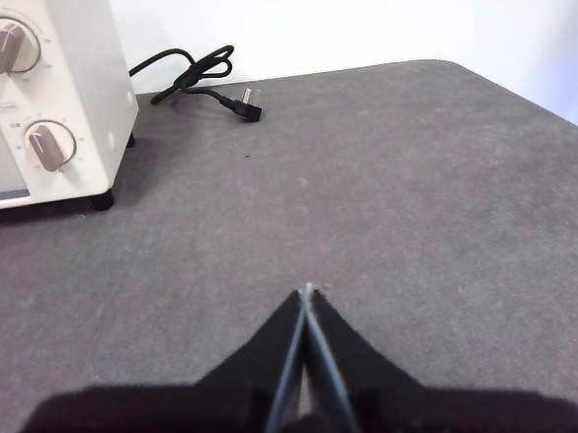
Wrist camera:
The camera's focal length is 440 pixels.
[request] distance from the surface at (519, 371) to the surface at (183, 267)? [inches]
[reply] About 9.2 inches
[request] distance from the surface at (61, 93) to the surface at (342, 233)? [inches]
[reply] About 9.4 inches
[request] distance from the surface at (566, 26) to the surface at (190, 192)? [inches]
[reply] About 28.4 inches
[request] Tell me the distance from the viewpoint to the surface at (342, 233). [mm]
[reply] About 363 millimeters
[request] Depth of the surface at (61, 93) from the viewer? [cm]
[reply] About 34.2 centimeters
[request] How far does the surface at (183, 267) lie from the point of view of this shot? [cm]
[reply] About 34.1 centimeters
